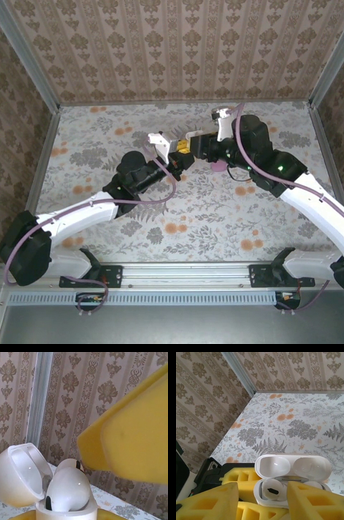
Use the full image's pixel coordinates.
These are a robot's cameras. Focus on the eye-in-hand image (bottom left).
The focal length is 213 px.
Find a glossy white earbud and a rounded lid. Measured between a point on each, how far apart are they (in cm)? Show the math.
Glossy white earbud: pixel (67, 488), depth ≈ 7.3 cm
Rounded lid: pixel (18, 476), depth ≈ 6.3 cm
Difference across the image ≈ 1.6 cm
Depth difference = 7.3 − 6.3 = 1.0 cm
Straight-line distance = √(difference across the image² + depth difference²) = √(1.6² + 1.0²) = 1.9 cm
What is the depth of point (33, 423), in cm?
84.6
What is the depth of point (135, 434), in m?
0.050
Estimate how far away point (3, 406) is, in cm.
71.0
